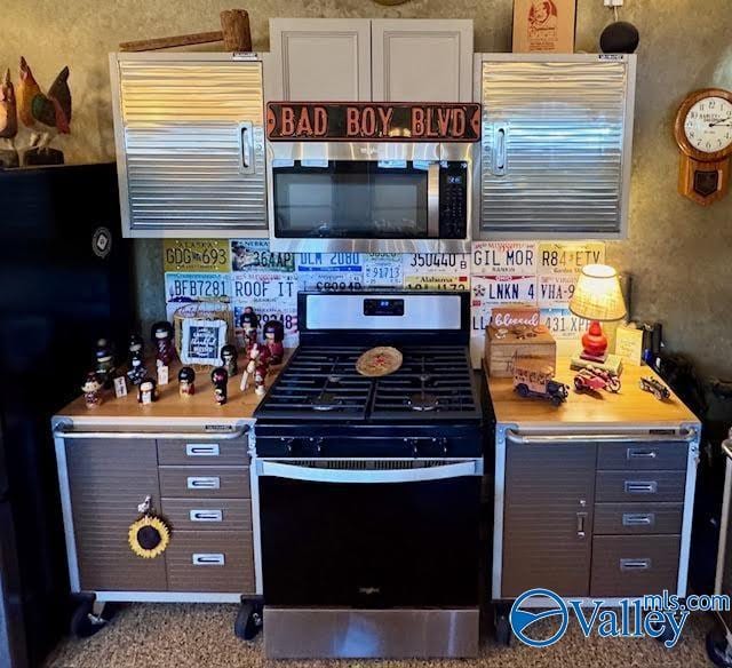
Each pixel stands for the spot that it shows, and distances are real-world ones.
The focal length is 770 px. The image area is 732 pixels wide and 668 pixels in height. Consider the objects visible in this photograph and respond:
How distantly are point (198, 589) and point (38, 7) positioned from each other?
7.27 feet

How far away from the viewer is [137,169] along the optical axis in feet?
8.98

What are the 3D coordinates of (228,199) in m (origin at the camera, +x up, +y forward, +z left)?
(0.48, 2.75, 0.49)

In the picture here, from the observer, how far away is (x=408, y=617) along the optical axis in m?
2.46

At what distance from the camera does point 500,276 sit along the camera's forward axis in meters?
3.06

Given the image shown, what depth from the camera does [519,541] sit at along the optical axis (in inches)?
101

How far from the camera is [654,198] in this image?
2969 mm

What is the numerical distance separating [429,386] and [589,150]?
0.99 meters

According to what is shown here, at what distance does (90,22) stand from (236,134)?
79cm

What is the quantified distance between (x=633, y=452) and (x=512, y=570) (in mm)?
558

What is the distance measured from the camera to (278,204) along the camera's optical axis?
2.67m

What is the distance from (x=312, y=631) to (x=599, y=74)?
2073 mm

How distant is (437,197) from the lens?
2643mm

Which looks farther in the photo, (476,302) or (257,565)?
(476,302)

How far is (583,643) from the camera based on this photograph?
2.62 meters

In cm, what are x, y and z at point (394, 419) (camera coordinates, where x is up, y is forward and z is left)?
(-26, 236, -9)

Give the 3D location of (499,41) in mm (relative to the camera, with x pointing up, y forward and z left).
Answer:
(1094, 2895, -499)

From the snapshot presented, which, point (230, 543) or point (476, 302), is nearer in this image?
point (230, 543)

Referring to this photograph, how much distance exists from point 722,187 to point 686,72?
443mm

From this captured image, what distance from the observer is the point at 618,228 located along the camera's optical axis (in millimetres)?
2727
